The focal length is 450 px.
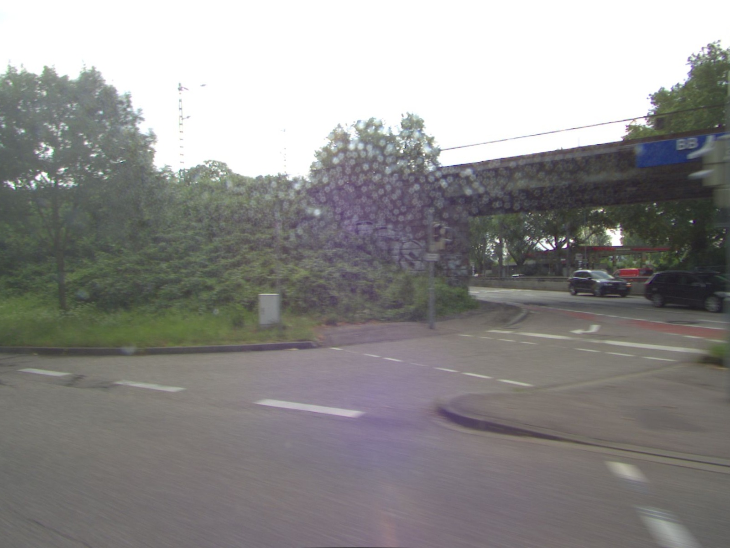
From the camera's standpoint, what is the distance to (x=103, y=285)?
695 inches

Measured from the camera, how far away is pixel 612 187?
75.2 feet

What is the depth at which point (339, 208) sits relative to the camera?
82.7ft

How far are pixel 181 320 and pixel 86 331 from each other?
2.43 meters

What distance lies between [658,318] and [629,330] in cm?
429

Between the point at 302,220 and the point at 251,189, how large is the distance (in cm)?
520

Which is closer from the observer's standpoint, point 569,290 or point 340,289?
point 340,289

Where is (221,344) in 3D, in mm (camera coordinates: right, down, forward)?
(-3553, 1667, 11004)

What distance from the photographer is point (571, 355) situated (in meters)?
9.27

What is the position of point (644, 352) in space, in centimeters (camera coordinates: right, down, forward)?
(568, 154, 922)

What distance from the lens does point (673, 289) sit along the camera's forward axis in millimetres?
18173

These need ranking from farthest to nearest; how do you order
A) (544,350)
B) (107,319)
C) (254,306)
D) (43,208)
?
(43,208) → (107,319) → (254,306) → (544,350)

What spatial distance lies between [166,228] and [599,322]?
65.4ft

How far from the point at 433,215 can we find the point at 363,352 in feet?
46.1

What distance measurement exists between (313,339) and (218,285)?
5948mm

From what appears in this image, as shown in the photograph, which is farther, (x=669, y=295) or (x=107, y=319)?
(x=669, y=295)

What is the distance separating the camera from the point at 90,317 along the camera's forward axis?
14.9 meters

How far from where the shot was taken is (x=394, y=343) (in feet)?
37.7

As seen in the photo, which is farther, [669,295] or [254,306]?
[669,295]

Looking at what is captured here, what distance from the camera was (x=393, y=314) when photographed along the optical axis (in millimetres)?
15809

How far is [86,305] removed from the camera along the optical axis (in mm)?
17729

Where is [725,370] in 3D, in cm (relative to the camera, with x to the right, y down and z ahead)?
(550, 142, 695)

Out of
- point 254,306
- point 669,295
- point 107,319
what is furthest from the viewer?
point 669,295
